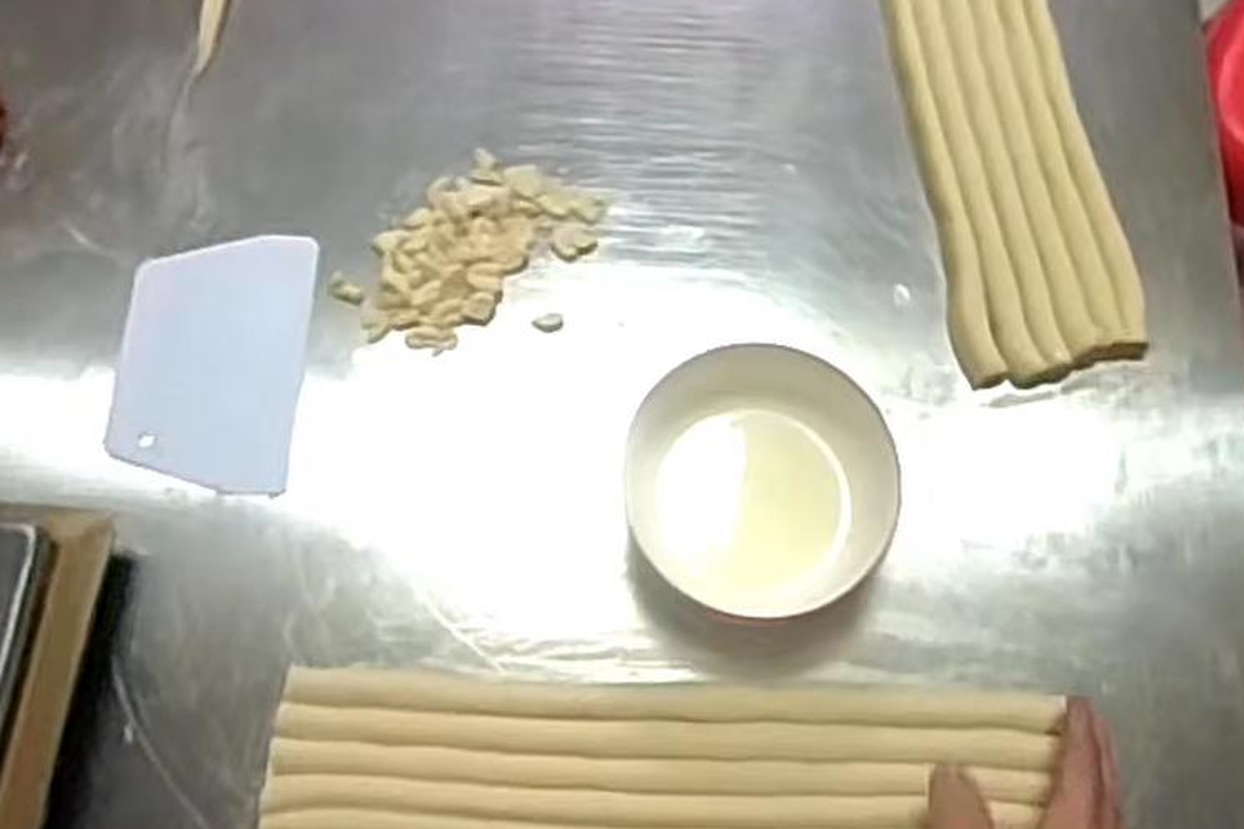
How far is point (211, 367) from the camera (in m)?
0.669
